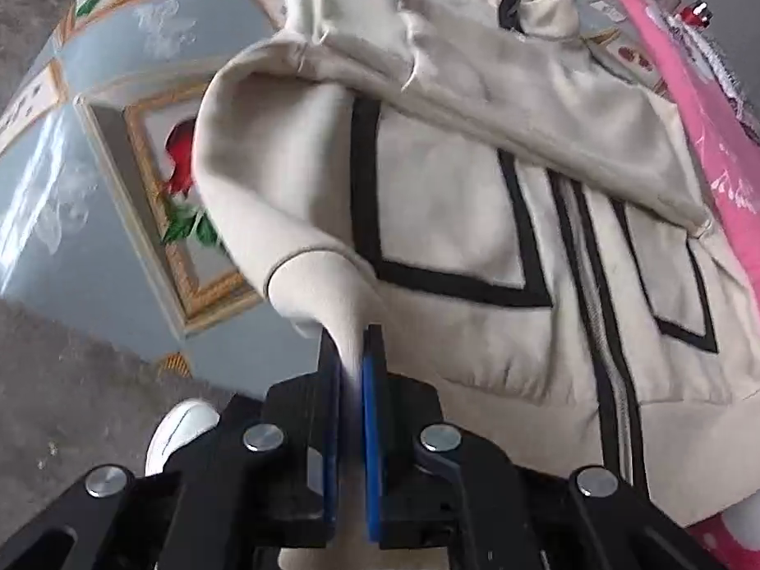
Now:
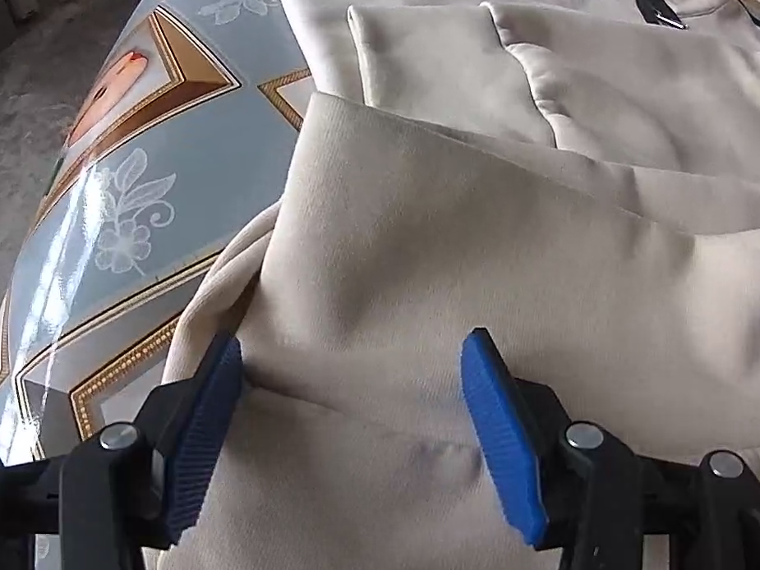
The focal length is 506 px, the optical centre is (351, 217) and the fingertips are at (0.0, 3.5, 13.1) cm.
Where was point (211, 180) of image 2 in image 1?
[219, 28]
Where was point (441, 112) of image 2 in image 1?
[354, 30]
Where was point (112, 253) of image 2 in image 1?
[156, 47]
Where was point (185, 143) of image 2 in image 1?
[200, 6]
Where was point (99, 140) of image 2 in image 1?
out of view
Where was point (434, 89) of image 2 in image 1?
[353, 19]
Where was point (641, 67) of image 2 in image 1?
[481, 49]
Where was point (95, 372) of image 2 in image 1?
[143, 99]
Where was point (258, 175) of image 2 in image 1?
[245, 33]
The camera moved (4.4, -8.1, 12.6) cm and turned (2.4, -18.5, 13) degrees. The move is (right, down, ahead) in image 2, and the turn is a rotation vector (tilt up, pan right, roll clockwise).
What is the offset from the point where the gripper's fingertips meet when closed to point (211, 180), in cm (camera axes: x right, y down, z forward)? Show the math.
Match in image 1: (219, 28)
Lens distortion: too large to triangulate
Depth ≈ 18.6 cm
Right of the camera ≈ -5.3 cm
Down from the camera ≈ -1.4 cm
Offset = (right, down, depth) − fingertips = (-5.3, -1.4, 18.6) − (0.0, 3.5, 13.1) = (-5.3, -4.9, 5.5) cm
Is that point where the fingertips would close? no
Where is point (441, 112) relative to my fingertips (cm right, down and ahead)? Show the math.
Match in image 1: (354, 30)
Lens distortion: too large to triangulate
Depth ≈ 18.7 cm
Right of the camera = (x − centre x) × depth / focal length = (441 − 351) × 18.7 / 506 = 3.3 cm
Down from the camera = (y − centre y) × depth / focal length = (112 − 217) × 18.7 / 506 = -3.9 cm
Offset = (right, down, depth) − fingertips = (3.3, -3.9, 18.7) − (0.0, 3.5, 13.1) = (3.3, -7.4, 5.6) cm
Is that point where the fingertips would close? no
